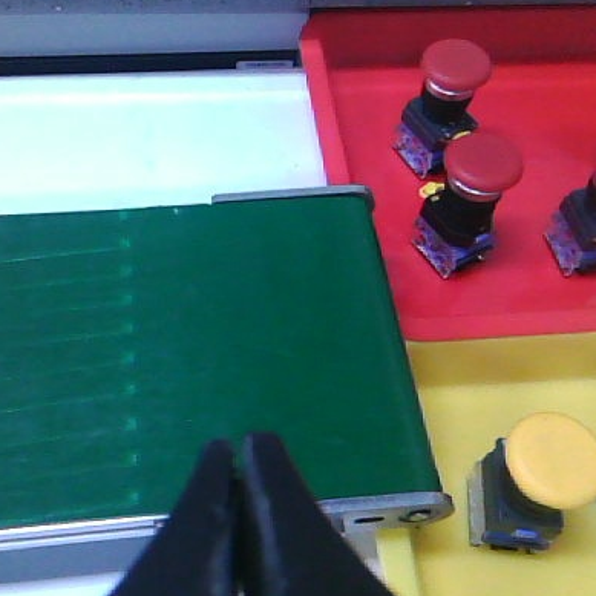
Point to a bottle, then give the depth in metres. There isn't a bottle in this view.
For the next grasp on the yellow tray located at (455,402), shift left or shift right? Looks like right.
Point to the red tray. (363,170)
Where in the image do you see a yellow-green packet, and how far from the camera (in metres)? I don't see any yellow-green packet in this image.
